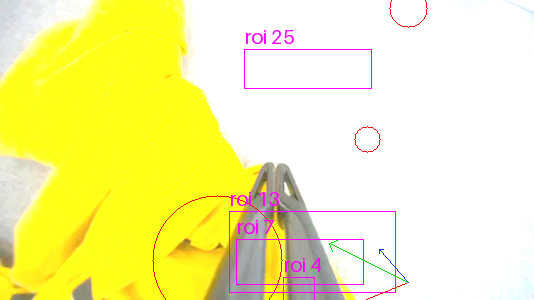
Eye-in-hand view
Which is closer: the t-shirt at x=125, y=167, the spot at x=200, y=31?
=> The t-shirt at x=125, y=167.
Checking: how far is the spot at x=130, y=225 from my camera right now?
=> 8.1 centimetres.
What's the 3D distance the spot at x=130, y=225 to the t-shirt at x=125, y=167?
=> 2.4 centimetres.
